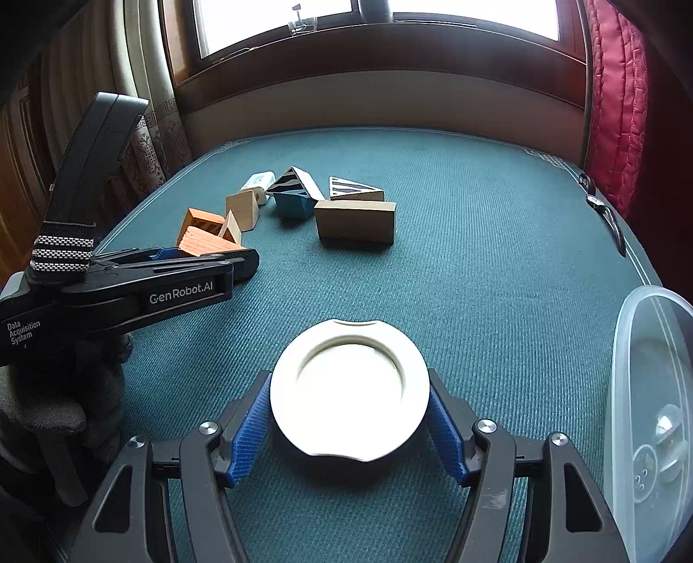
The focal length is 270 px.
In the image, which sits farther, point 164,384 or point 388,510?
point 164,384

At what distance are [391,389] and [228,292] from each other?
0.288 ft

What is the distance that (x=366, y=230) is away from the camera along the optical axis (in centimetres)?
18.8

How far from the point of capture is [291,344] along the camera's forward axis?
117 mm

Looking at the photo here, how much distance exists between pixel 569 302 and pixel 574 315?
0.040 feet

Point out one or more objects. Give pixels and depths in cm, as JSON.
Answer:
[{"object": "white round lid", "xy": [350, 390], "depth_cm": 10.5}]

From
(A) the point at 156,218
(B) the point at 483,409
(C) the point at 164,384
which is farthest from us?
(A) the point at 156,218

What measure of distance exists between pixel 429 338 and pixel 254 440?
9.9 cm

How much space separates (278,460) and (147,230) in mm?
342

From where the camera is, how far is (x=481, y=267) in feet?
0.545

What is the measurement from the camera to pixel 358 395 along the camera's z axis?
0.103 meters

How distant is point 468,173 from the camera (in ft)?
0.871

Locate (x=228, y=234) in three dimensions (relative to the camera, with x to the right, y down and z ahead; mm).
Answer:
(-97, -57, 196)

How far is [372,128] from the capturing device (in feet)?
1.346

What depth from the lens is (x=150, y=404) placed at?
12.4 cm

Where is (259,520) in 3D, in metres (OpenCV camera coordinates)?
(-0.040, 0.096, 0.085)

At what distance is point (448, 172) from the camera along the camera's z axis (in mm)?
266

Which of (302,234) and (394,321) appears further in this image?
(302,234)
